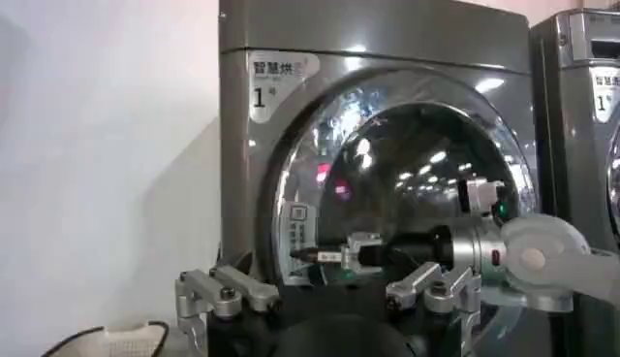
### Which is at less depth: the spot at (161,210) or the spot at (403,210)?
The spot at (403,210)

### Am I right that the spot at (555,175) is closer to the camera than the spot at (123,254), or not? Return a boolean.
True

### i need the depth for the spot at (319,25)
Measure in cm.
56.3 centimetres

### Not the pixel distance, the real one: how far is the spot at (403,210) from the spot at (555,175) (cm)?
42.2 centimetres

### Which would the camera see as farther away: the spot at (170,220) or the spot at (294,173)?
The spot at (170,220)

### Judging from the image, how far is the spot at (161,210) from the spot at (319,25) (cm)?
85.0 centimetres

### I need the actual distance from the spot at (123,254) to the spot at (294,173), not the on-screen one. Measure in cm.
84.2 centimetres

